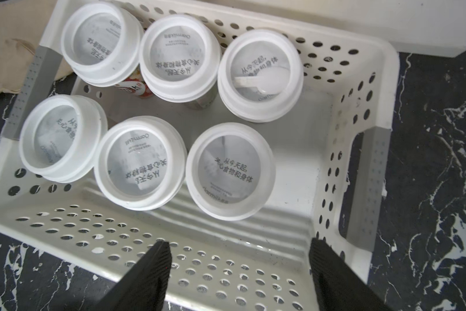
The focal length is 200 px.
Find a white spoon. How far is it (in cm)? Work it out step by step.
Location: (271, 80)
Endpoints: (261, 69), (261, 93)
Apparent size = 93 - 69 = 24 px
Actual size ~ 1.9 cm
Distance from the camera = focal length * actual size / apparent size = 200 * 1.9 / 24 = 15.8 cm
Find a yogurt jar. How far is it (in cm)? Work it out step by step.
Location: (230, 177)
Endpoints: (186, 171), (275, 171)
Apparent size = 275 - 186 = 89 px
Actual size ~ 6.7 cm
Distance from the camera = focal length * actual size / apparent size = 200 * 6.7 / 89 = 15.1 cm
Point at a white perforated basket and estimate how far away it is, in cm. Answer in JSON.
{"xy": [240, 263], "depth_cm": 19.2}
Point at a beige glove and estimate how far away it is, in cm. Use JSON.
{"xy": [11, 42], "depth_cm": 26.6}
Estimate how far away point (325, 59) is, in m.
0.183
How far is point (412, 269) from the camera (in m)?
0.198
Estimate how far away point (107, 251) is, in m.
0.160
